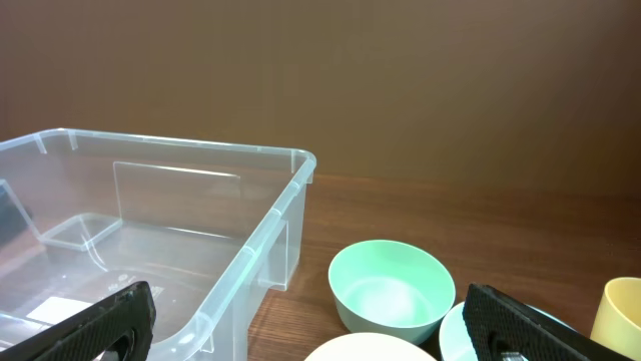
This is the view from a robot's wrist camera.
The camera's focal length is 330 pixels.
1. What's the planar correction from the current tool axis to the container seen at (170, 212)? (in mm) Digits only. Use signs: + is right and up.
[-205, -156]
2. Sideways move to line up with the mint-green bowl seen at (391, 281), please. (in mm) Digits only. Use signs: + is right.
+81
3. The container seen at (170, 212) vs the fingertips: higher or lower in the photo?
higher
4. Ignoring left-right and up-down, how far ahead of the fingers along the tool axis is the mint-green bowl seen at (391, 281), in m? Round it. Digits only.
0.21
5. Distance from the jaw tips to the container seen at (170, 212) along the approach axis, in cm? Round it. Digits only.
32
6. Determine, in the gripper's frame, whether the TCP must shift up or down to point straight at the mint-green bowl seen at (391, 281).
down
